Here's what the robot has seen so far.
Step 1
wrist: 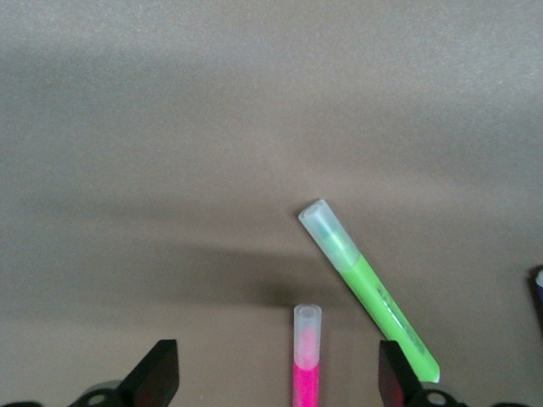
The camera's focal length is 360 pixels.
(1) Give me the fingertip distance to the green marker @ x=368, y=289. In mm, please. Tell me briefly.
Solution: The gap is 64 millimeters.
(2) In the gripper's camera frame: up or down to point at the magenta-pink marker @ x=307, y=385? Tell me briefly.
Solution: Go down to aim at the magenta-pink marker @ x=307, y=385.
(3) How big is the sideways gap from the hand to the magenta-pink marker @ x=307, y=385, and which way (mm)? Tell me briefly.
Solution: For the magenta-pink marker @ x=307, y=385: 14 millimeters right.
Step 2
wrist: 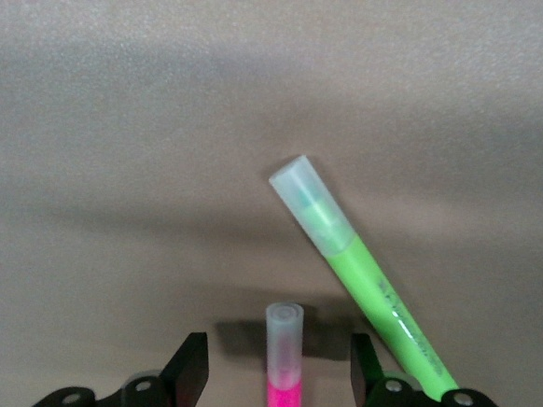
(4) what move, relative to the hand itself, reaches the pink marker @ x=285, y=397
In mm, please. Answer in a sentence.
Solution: The pink marker @ x=285, y=397 is 3 millimeters right, 13 millimeters down and 4 millimeters back.
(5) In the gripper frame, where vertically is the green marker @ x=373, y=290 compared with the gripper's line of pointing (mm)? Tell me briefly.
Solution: Offset is 38 millimeters up.
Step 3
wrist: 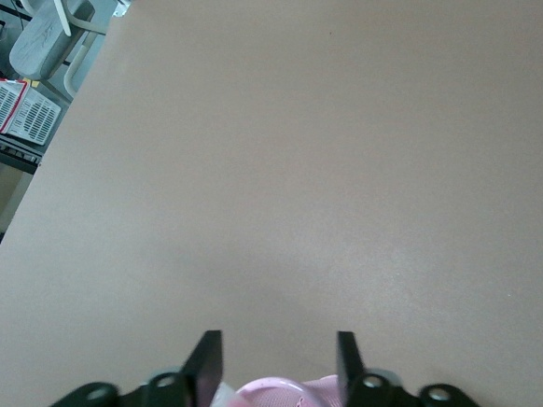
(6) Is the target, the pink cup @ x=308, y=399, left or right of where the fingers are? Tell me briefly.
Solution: Confirmed: right.
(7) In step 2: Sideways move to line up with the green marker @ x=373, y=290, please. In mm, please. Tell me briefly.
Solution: Roughly 39 millimeters right for the green marker @ x=373, y=290.
